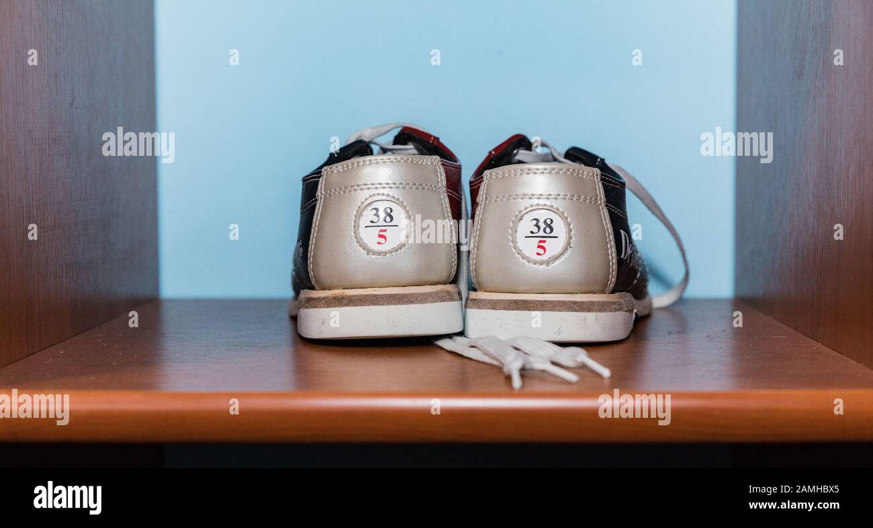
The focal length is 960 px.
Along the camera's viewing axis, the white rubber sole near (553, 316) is 39 cm out.
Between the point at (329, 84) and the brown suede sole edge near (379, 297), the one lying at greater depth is the point at (329, 84).
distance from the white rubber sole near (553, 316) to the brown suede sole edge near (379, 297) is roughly 7 cm
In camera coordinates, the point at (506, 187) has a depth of 40 cm.
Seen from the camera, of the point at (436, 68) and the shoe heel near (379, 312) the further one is the point at (436, 68).
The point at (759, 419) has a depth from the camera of 31 cm.
